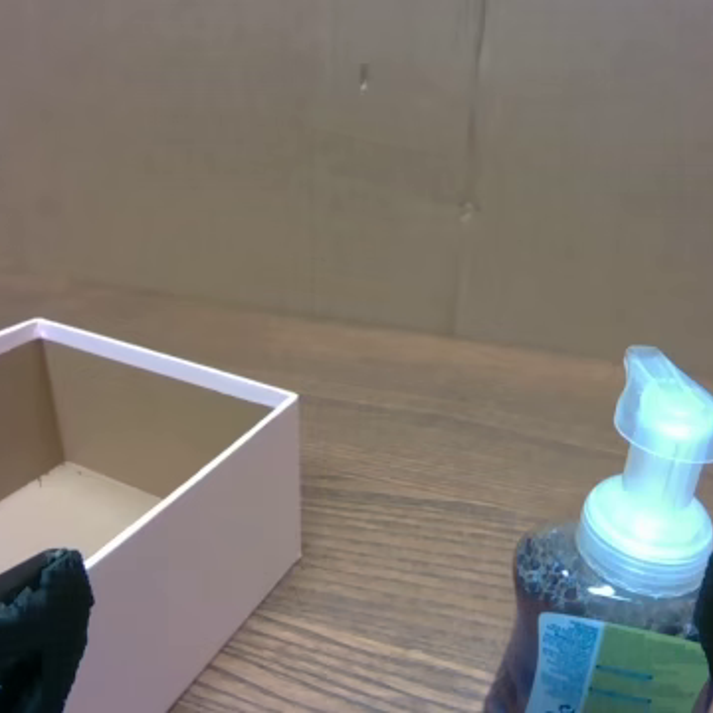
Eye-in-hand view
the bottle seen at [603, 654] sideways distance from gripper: 7.3cm to the right
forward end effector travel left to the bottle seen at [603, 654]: 8.1cm
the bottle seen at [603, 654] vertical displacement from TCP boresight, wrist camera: 10.9cm down
